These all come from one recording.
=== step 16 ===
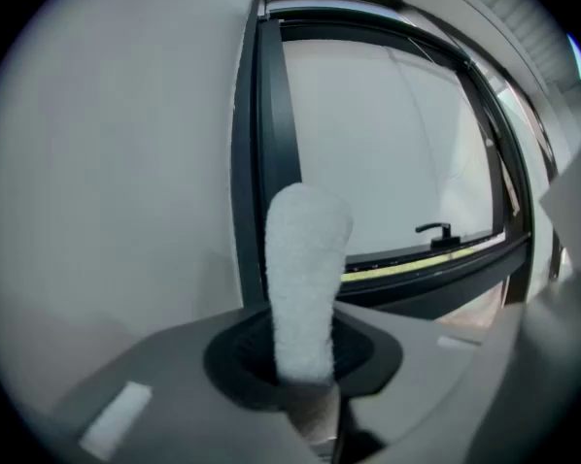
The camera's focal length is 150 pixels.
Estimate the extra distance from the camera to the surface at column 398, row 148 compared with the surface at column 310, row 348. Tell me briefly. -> Approximately 21 centimeters.
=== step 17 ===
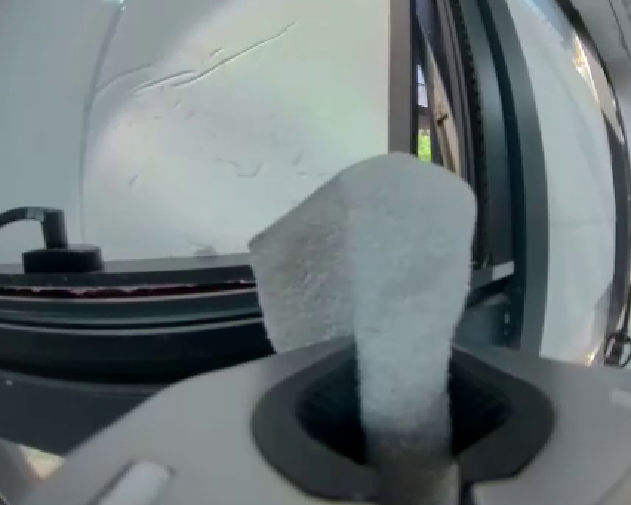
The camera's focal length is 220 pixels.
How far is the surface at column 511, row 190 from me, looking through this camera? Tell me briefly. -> Estimated at 14 centimeters.
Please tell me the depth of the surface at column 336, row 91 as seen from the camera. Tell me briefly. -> Its depth is about 22 centimeters.
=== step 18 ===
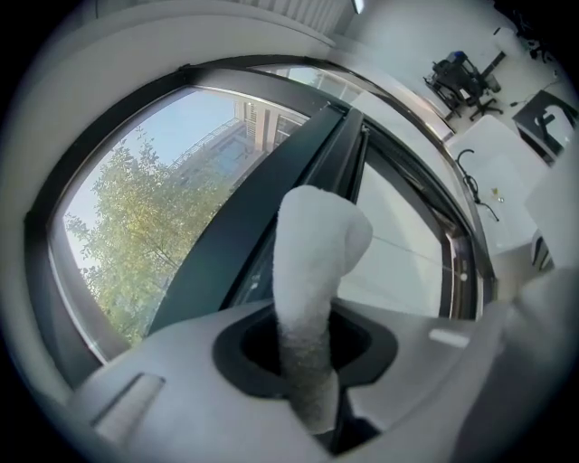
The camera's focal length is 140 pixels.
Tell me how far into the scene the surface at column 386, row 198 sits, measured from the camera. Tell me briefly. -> About 38 centimeters.
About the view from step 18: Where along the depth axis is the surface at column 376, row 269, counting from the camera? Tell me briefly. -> I'd estimate 28 centimeters.
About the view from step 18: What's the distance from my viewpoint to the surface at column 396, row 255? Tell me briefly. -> 32 centimeters or so.
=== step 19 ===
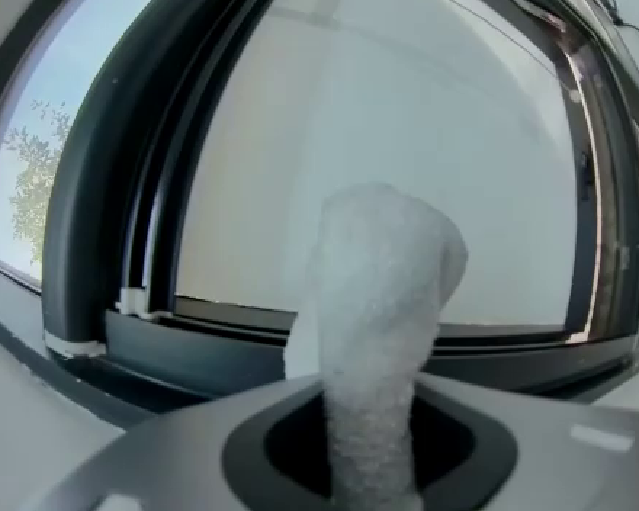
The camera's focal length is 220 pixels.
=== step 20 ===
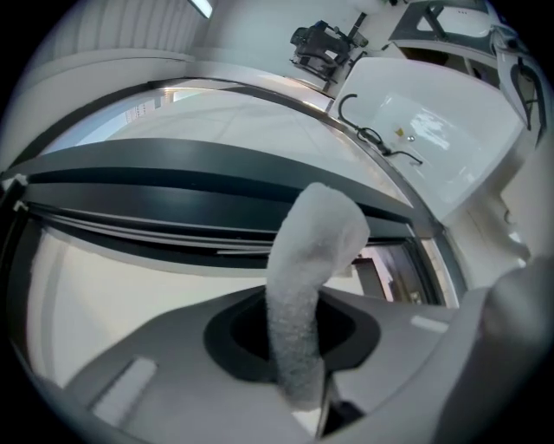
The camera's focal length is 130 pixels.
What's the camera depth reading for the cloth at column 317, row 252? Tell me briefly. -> Somewhere near 8 centimeters.
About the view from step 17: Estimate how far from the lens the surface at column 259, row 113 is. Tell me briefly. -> 21 centimeters, roughly.
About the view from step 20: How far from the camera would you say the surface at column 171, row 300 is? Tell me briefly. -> Looks like 11 centimeters.
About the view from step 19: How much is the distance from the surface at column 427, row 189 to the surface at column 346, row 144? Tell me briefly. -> Approximately 10 centimeters.
